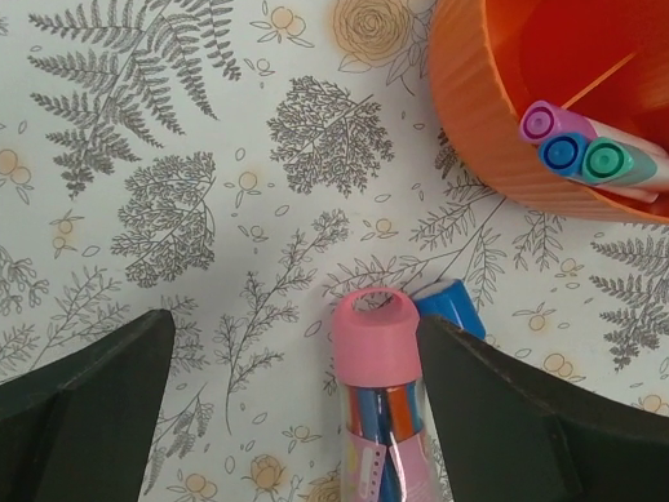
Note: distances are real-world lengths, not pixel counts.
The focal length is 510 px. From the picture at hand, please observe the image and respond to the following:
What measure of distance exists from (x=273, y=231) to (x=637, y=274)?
19.3cm

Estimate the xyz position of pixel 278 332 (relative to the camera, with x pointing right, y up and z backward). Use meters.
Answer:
(-0.029, -0.042, -0.262)

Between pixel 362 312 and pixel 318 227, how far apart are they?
0.050 metres

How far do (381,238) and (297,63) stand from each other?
9.6cm

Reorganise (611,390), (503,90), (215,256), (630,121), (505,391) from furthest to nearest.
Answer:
1. (611,390)
2. (215,256)
3. (630,121)
4. (503,90)
5. (505,391)

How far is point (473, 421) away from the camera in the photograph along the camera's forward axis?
0.343 ft

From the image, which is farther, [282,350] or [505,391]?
[282,350]

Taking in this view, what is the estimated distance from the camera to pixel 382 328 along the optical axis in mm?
226

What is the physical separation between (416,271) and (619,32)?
0.441ft

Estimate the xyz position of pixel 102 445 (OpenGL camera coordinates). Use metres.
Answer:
(-0.045, -0.038, -0.095)

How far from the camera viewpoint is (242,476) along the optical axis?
267 millimetres

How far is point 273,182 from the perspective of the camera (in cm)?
25.5

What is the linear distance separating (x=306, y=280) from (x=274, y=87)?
0.098 m

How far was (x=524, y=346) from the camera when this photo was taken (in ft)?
0.899

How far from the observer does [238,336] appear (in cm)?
26.0

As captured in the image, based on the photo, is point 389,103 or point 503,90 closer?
point 503,90

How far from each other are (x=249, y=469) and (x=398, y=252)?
0.140 m

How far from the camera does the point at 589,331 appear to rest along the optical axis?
0.907ft

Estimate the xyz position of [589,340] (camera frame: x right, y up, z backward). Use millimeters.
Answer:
(135, -48, -277)

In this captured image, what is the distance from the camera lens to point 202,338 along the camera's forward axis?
0.259m

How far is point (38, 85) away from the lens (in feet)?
0.791

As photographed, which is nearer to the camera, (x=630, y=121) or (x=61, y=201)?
(x=630, y=121)

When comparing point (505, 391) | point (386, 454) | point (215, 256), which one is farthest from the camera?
point (215, 256)
